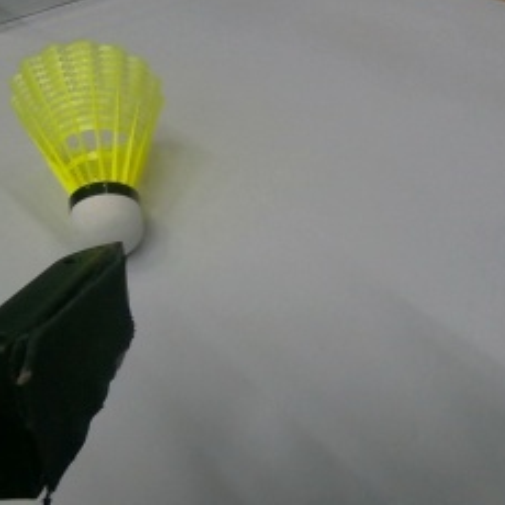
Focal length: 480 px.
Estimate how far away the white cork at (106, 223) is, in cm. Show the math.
True span: about 2.5 cm
Edges: (73, 223), (143, 223)
Span in the image = 143 - 73 = 70 px
Depth = focal length * true span / span in the image = 480 * 2.5 / 70 = 17.1 cm
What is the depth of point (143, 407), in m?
0.150
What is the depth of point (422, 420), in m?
0.148
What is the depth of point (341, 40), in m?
0.328
